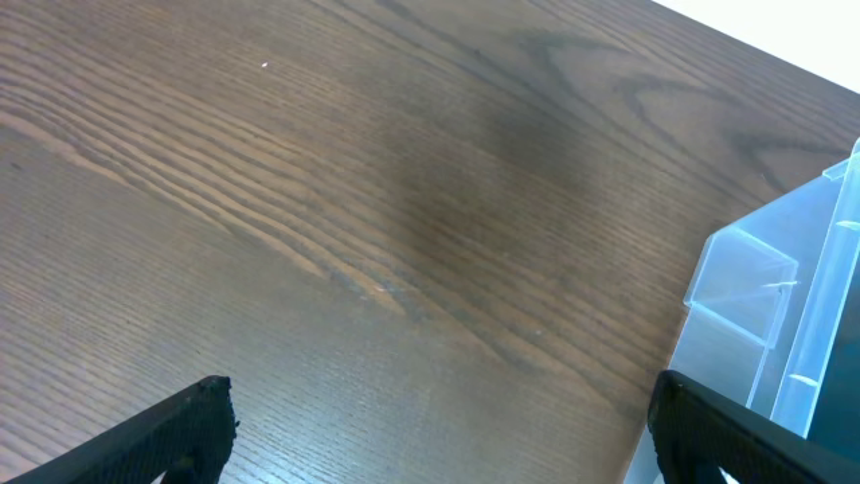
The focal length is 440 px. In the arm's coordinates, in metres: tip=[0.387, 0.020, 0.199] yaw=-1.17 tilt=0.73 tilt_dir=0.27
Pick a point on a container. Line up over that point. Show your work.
Container: pixel (766, 297)
Spot straight below the gripper: (392, 372)
Offset right in the image ≈ 0.284 m
Offset up in the image ≈ 0.058 m
Image right, in the arm's axes = (cos(yaw), sin(yaw)) = (cos(-1.17), sin(-1.17)) = (0.390, -0.921)
Image up, in the arm's axes = (-sin(yaw), cos(yaw)) = (0.921, 0.390)
Move = offset right × image right + offset up × image up = 0.284 × (0.390, -0.921) + 0.058 × (0.921, 0.390) = (0.164, -0.239) m
New position = tip + move = (0.387, 0.020) + (0.164, -0.239) = (0.551, -0.219) m
Distance to move = √(0.164² + (-0.239)²) = 0.290 m
Lined up before moving (within 0.02 m)? 0.290 ≥ 0.02, so no
